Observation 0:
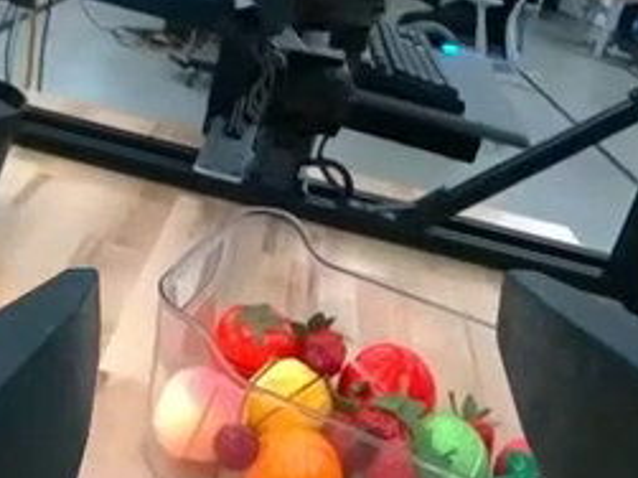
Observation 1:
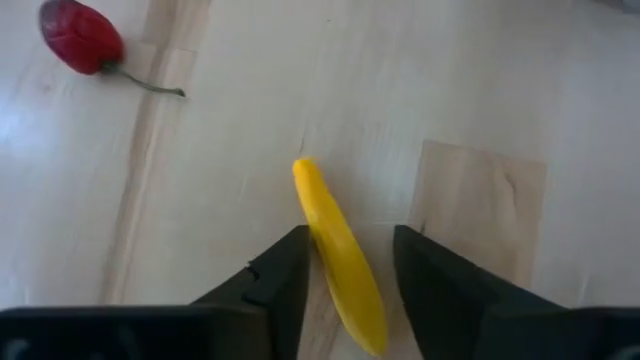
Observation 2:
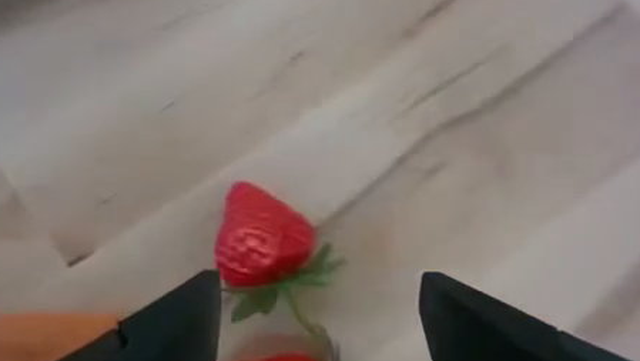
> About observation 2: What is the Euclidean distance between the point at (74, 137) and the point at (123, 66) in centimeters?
2.8 centimetres
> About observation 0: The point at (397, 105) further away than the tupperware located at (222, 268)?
yes
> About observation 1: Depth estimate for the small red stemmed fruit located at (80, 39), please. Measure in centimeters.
10.6 centimetres
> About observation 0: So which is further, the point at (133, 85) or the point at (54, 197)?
the point at (133, 85)
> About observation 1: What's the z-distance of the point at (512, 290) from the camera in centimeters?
6.4 centimetres
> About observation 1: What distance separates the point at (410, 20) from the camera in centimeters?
11.7 centimetres
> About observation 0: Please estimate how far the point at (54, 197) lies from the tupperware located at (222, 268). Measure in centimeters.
15.7 centimetres
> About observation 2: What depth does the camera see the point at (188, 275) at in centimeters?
15.4 centimetres
